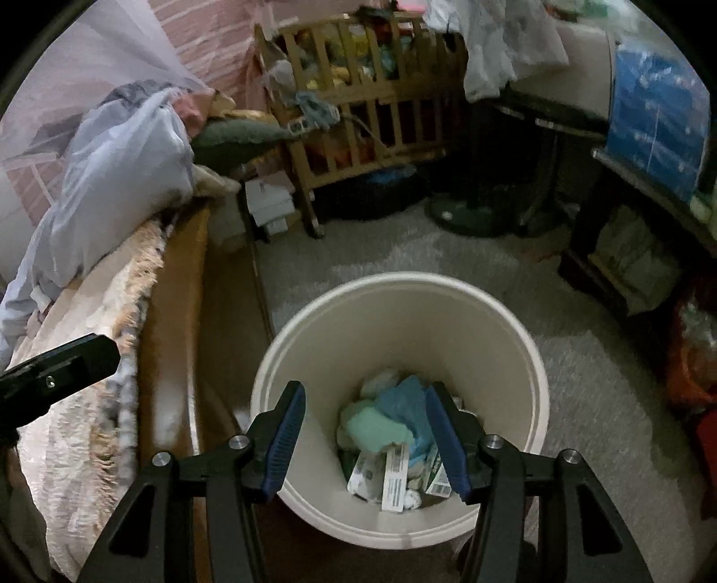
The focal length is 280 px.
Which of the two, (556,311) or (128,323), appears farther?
(556,311)

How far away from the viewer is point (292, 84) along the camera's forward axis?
59.5 centimetres

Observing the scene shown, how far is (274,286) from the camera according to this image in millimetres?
893

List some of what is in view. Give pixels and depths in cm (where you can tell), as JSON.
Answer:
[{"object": "cream bin", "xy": [448, 323], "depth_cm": 31.4}, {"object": "bed", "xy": [71, 426]}, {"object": "wooden crib", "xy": [359, 112], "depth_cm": 75.4}]

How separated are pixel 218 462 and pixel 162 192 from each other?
0.400 m

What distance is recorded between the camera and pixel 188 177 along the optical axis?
312 mm

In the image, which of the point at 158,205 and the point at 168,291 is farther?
the point at 158,205

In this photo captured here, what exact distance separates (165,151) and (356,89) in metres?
0.712

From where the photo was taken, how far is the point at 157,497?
4.7cm

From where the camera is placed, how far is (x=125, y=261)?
28.7cm

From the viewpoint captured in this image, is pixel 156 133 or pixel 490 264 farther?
pixel 490 264

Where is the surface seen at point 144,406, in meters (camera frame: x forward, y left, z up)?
(0.146, 0.154, -0.064)

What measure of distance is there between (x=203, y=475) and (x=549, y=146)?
117.2 cm

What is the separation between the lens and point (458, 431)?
7.9cm

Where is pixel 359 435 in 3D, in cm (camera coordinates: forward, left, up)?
(34.6, 0.2, -15.6)

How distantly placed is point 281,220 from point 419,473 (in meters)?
0.995

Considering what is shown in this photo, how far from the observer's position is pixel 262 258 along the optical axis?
1.010 metres

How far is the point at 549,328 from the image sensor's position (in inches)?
24.29
